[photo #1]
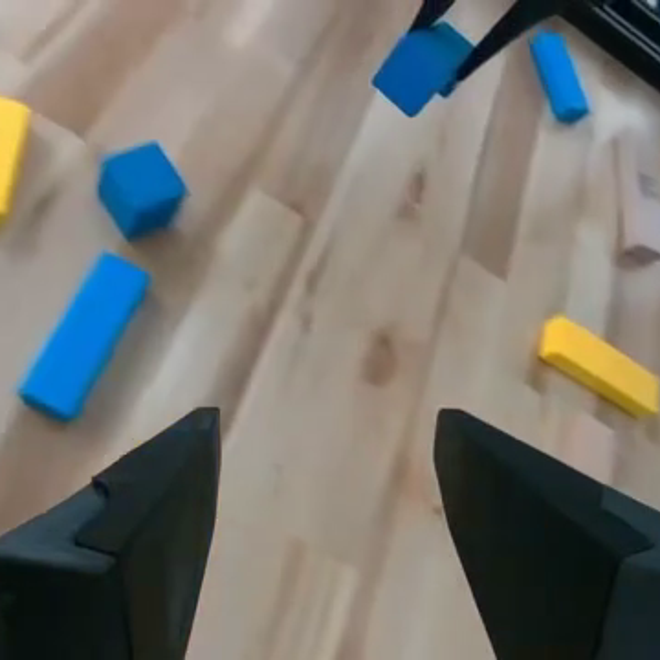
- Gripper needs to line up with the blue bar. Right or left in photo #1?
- left
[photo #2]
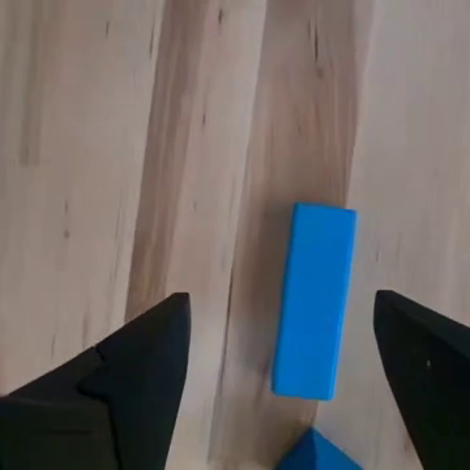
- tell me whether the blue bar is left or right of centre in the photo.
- right
